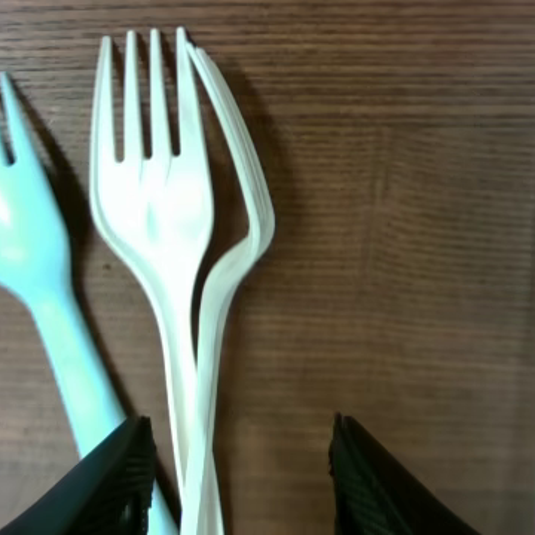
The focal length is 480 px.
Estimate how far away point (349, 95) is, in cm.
12.0
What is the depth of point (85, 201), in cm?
12.6
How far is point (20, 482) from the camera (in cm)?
14.5
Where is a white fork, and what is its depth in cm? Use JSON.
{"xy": [150, 192], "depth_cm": 11.0}
